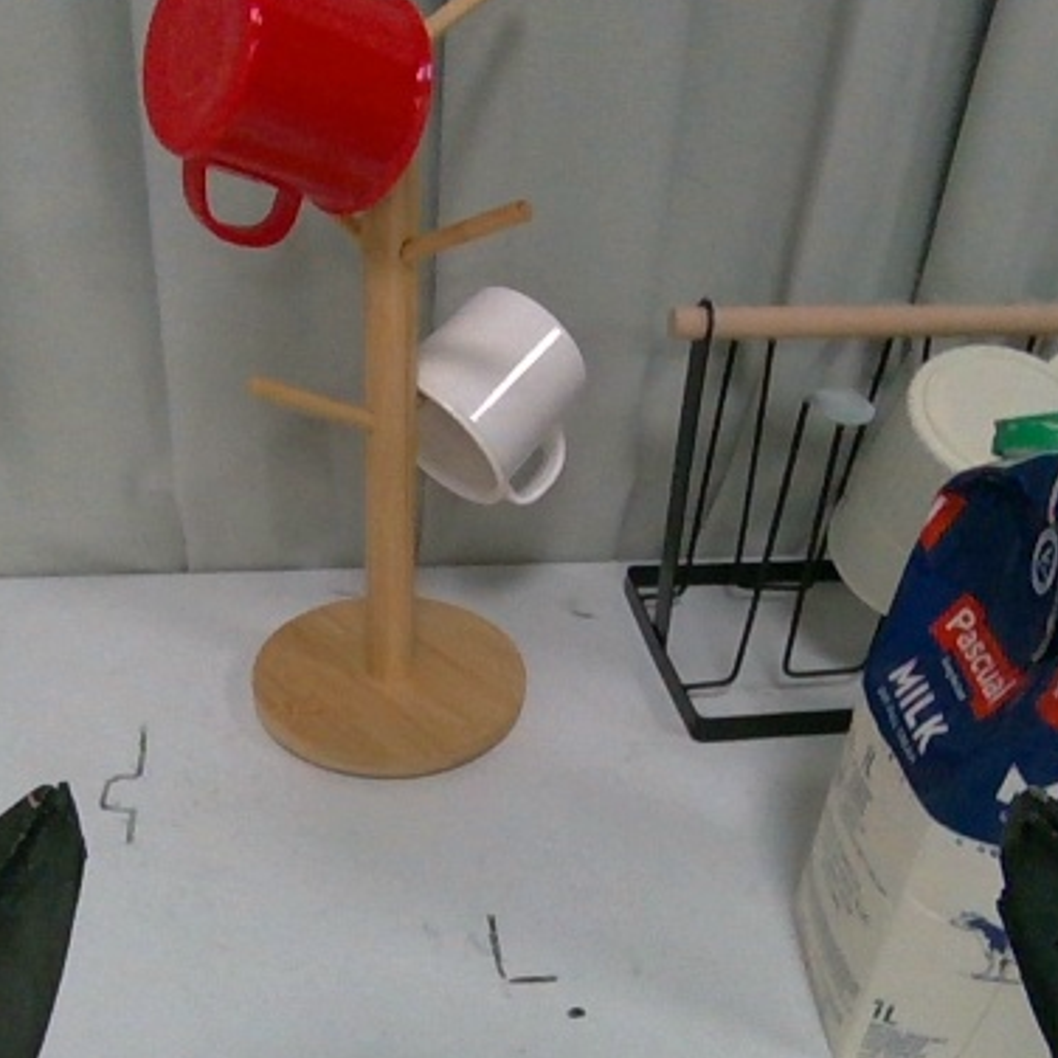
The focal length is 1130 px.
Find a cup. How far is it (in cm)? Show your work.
Pixel: (505, 372)
Edges: (500, 288), (500, 502)
Span in the image = 502 − 288 = 214 px
Real span ≈ 9.1 cm
Depth = focal length × real span / span in the image = 1130 × 9.1 / 214 = 48.1 cm
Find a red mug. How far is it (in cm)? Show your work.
Pixel: (285, 71)
Edges: (145, 62), (415, 150)
Span in the image = √((415 − 145)² + (150 − 62)²) = 284 px
Real span ≈ 9.0 cm
Depth = focal length × real span / span in the image = 1130 × 9.0 / 284 = 35.8 cm
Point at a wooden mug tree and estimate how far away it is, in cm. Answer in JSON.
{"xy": [392, 682], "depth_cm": 51.1}
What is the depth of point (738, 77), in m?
0.48
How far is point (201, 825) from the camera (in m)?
0.45
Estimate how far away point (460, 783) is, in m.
0.48
